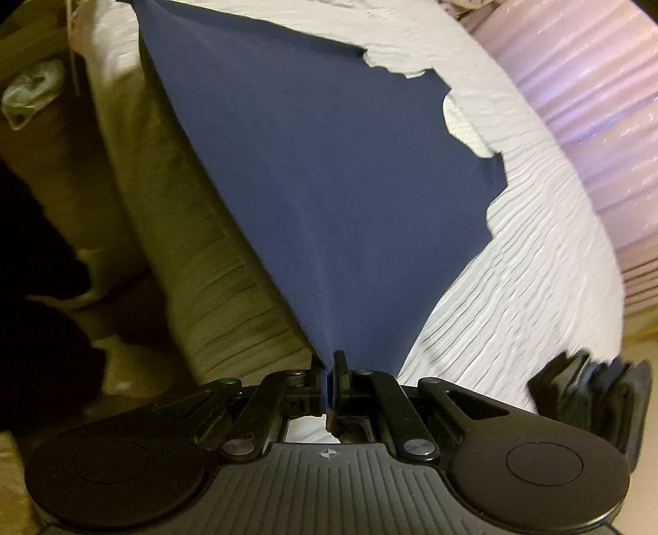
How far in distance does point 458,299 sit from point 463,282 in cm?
2.5

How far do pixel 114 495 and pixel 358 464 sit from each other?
1.99 inches

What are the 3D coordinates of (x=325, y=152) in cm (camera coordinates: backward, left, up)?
(-29.8, 0.1, 14.0)

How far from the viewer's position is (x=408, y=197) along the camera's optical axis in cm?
32.5

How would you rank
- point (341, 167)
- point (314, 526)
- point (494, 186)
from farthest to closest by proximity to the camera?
point (494, 186) > point (341, 167) > point (314, 526)

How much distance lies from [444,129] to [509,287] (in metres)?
0.271

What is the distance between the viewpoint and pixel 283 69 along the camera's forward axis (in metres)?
0.294

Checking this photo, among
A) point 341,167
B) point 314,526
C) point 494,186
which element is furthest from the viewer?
point 494,186

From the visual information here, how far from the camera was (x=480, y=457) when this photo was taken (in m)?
0.053

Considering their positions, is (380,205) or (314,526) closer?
(314,526)

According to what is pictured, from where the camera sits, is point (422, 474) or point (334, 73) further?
point (334, 73)

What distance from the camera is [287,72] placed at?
29.6 centimetres

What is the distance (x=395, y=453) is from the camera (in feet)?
0.197

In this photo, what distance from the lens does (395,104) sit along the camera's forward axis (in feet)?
1.261

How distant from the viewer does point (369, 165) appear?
30.9 cm

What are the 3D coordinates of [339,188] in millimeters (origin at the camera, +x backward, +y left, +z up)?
(-307, -13, 101)

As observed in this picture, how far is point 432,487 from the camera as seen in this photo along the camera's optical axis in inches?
1.89

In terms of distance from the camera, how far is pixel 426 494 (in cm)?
4.6

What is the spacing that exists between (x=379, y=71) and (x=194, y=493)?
0.543 meters

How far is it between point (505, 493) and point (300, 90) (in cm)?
37.2

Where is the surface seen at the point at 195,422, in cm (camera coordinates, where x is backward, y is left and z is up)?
(-6.4, 3.2, -3.3)

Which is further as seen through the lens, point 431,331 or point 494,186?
point 494,186

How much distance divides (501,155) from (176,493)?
0.682 metres
